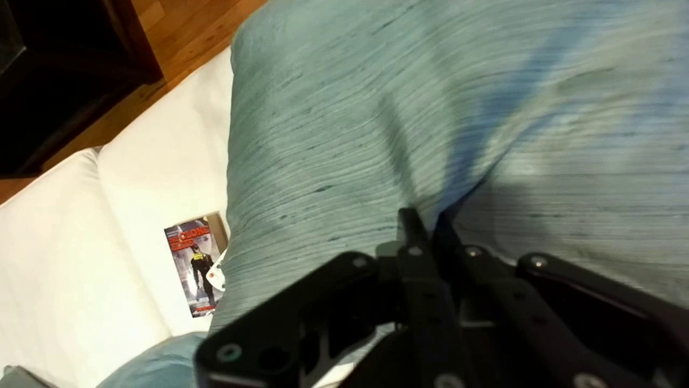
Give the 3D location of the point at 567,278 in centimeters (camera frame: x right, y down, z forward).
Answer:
(6.2, 2.3, 11.2)

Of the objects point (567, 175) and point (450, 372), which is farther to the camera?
point (567, 175)

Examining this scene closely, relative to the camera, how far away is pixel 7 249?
945 millimetres

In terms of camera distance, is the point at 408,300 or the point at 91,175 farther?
the point at 91,175

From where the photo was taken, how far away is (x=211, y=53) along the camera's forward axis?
48.41 inches

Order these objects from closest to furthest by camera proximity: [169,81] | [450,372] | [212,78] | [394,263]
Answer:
[450,372] → [394,263] → [212,78] → [169,81]

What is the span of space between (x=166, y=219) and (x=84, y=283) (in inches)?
11.58

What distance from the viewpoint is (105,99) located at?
4.422ft

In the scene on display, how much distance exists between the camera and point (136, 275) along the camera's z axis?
2.658 ft

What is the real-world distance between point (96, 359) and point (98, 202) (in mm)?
355

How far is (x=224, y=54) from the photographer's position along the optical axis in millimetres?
660

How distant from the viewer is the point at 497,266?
0.12 m

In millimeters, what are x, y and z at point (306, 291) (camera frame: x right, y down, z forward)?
(-11, 26, 106)

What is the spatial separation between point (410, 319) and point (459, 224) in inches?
3.10

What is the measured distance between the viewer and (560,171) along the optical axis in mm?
147

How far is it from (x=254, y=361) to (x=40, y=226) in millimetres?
1058

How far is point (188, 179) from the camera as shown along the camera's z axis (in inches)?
28.23

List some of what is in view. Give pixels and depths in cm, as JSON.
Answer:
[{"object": "dark table", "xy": [70, 70], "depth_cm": 112.9}]
